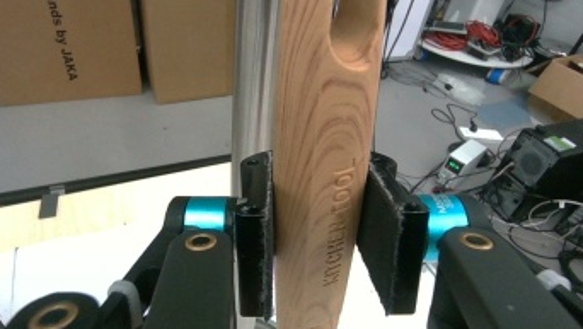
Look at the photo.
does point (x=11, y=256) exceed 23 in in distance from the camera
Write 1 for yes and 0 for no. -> 0
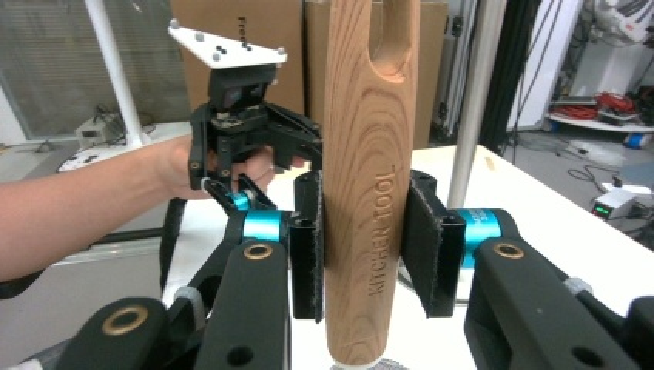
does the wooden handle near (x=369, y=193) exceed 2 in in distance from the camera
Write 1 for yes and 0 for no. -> 1
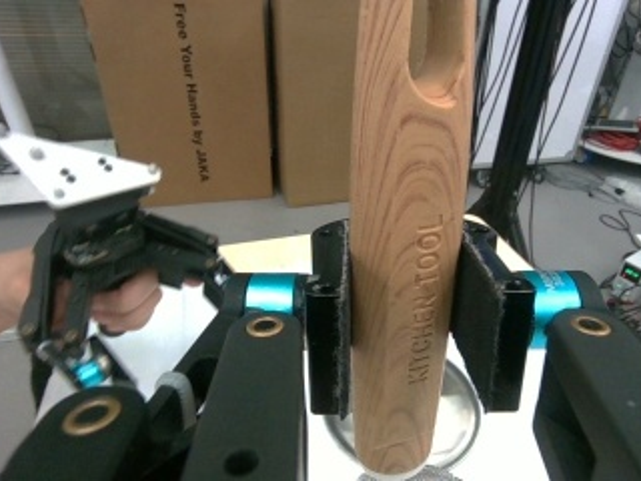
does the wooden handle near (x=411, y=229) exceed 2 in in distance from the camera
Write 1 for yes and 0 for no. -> 1
